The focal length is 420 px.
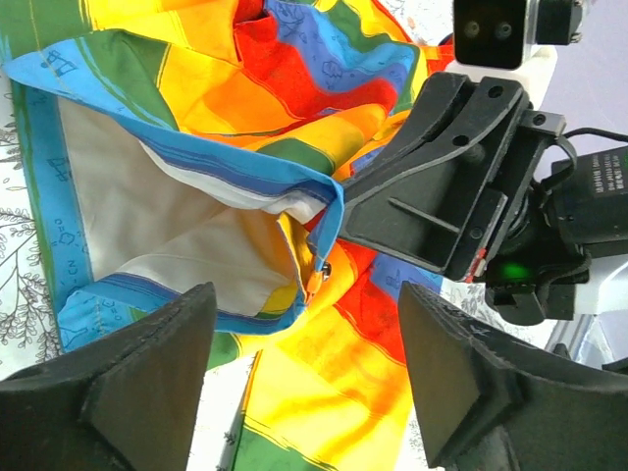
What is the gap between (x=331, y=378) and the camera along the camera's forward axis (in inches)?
13.29

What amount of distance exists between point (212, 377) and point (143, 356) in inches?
8.12

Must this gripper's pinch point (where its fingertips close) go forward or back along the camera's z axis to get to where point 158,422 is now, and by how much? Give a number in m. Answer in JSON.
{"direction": "back", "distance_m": 0.056}

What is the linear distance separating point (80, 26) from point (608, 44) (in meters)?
0.733

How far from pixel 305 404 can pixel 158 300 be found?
140mm

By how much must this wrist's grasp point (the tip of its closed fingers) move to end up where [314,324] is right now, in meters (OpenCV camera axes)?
(0.002, 0.051, 0.190)

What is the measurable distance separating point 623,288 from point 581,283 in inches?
1.14

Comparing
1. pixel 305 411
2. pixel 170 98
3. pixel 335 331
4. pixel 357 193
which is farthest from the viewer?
pixel 335 331

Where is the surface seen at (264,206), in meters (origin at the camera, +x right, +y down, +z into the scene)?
(-0.023, -0.013, 0.194)

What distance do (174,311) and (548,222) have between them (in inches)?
9.90

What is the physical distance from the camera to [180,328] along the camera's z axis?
10.6 cm

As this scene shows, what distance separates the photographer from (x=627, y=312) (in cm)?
77.3

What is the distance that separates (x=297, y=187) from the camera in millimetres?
175

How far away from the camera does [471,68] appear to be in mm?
244

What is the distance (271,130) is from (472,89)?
0.183m

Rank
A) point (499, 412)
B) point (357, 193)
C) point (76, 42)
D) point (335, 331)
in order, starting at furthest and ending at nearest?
point (335, 331) > point (76, 42) > point (357, 193) > point (499, 412)

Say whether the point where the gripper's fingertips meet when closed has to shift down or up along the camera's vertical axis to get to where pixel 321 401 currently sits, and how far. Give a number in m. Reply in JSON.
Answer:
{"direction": "down", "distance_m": 0.108}

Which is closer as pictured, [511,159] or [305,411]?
[511,159]

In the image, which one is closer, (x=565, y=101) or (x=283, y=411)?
(x=283, y=411)

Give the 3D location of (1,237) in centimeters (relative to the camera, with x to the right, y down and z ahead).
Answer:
(-16.5, 0.1, 22.1)

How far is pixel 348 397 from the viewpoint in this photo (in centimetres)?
34.2

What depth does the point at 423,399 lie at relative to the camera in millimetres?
114

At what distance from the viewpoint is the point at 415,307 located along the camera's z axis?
0.123 meters

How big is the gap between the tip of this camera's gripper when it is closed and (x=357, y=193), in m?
0.051

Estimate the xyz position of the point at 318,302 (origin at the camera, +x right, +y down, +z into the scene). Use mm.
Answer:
(3, 50, 314)

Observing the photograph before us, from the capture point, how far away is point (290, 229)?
0.628 ft

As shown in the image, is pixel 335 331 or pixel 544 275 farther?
pixel 335 331
